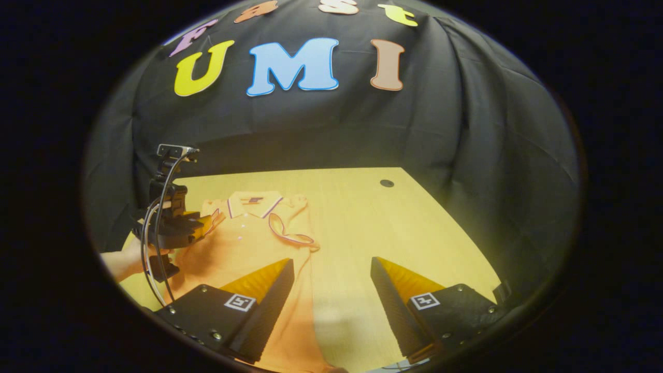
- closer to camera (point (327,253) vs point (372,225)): Point (327,253).
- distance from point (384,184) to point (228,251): 54.8cm.
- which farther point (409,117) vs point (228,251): Point (409,117).
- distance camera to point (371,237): 37.1cm.
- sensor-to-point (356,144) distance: 63.0cm.
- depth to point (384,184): 58.5cm.
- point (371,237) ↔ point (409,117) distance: 56.4cm.
